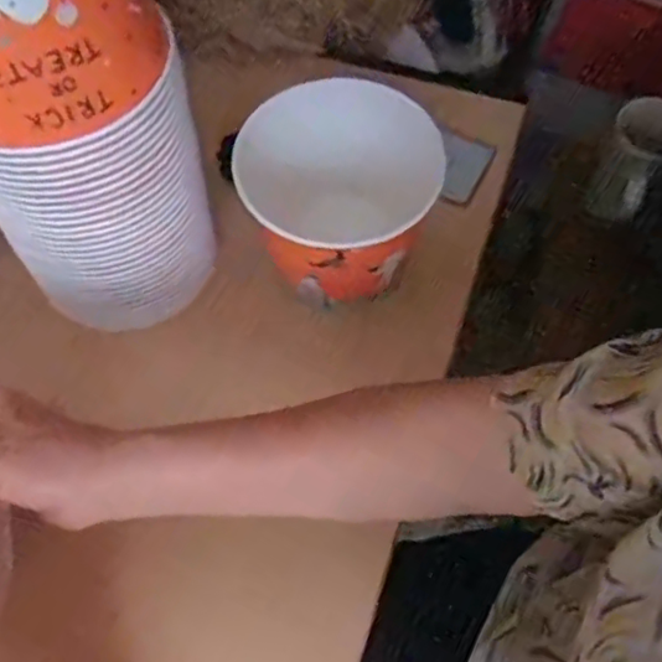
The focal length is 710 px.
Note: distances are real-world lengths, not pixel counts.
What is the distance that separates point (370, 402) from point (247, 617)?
0.228 metres

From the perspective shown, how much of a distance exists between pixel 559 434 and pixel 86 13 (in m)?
0.335

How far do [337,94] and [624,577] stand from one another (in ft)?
1.346

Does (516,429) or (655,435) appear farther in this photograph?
(516,429)

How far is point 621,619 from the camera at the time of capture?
0.323 meters

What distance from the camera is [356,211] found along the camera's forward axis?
62.7 cm

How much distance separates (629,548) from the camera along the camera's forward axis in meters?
0.345

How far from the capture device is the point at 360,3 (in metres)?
0.756

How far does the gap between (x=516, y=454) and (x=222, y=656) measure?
0.286 metres

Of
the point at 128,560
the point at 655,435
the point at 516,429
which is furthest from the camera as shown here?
the point at 128,560

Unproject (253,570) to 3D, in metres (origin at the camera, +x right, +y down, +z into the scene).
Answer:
(-0.061, 0.188, 0.555)

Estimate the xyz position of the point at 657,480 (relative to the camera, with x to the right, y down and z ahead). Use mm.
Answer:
(154, 70, 335)

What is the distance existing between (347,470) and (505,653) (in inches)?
7.71

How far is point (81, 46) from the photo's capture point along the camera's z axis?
1.262 ft

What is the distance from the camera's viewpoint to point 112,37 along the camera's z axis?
39.7 cm

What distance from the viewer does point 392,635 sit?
1.826 feet

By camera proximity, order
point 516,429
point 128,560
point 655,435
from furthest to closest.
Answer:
point 128,560 → point 516,429 → point 655,435

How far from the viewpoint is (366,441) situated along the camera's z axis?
420 mm

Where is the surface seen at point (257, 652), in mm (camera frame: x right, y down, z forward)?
(-56, 243, 537)

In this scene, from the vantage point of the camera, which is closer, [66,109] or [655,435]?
[655,435]

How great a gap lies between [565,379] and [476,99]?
18.87 inches

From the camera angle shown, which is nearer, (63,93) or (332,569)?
(63,93)

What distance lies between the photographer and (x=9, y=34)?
362 mm
